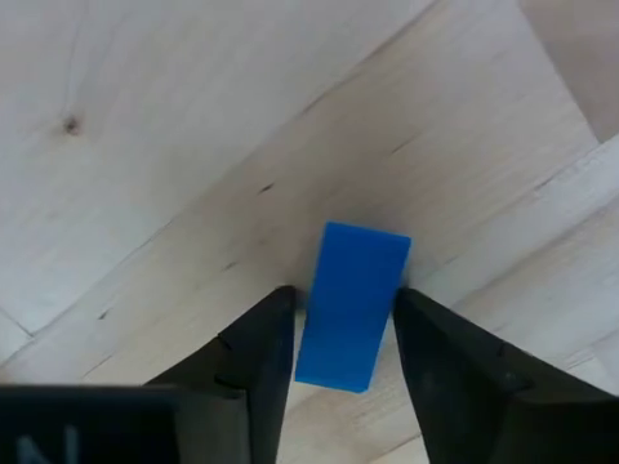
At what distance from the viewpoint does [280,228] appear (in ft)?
0.32

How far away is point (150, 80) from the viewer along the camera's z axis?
89 mm

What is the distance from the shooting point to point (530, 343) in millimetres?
105

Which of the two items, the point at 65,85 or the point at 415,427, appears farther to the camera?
the point at 415,427

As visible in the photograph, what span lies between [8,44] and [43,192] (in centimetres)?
3.2

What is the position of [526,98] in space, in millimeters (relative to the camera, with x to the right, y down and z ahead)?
(45, -28, 86)

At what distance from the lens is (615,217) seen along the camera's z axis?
93 millimetres

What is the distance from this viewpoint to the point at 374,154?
9.1 centimetres

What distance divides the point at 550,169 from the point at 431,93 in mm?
31

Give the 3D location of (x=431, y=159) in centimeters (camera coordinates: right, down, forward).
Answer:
(2.7, -1.6, 9.1)

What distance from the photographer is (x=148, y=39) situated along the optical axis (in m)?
0.09

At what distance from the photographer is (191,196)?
9.7 cm

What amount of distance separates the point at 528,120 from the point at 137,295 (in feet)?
0.33

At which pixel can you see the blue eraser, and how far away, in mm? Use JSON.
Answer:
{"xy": [353, 307], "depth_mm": 97}

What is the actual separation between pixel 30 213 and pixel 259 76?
0.07m

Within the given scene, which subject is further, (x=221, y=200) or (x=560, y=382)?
(x=221, y=200)

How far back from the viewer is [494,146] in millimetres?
89
